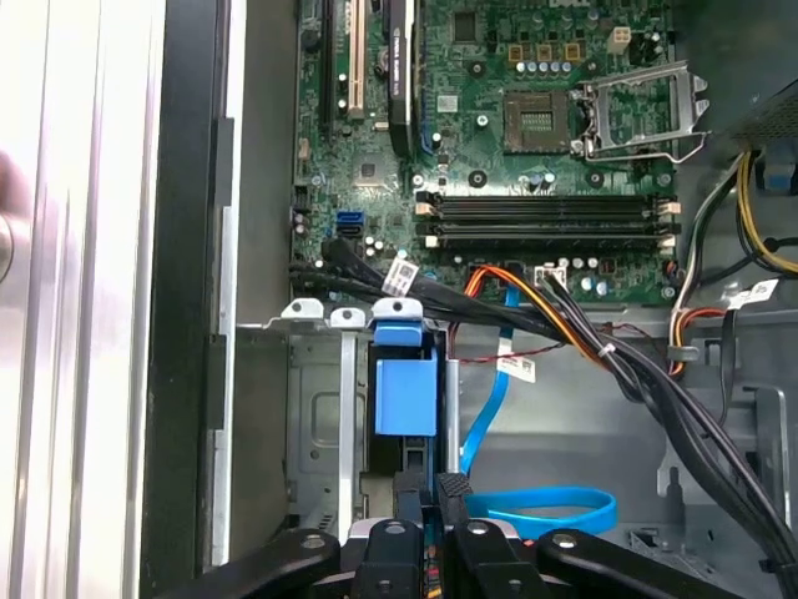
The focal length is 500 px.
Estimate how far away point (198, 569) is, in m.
0.159
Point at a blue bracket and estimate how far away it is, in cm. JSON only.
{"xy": [405, 396], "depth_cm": 17.3}
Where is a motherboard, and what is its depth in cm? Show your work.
Location: (447, 156)
Edge pixels: (296, 139), (669, 153)
Span in the image = √((669 - 296)² + (153 - 139)²) = 373 px
Actual span ≈ 23.3 cm
Distance from the camera = focal length × actual span / span in the image = 500 × 23.3 / 373 = 31.2 cm
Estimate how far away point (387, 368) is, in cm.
17.4
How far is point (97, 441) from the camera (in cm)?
34.1
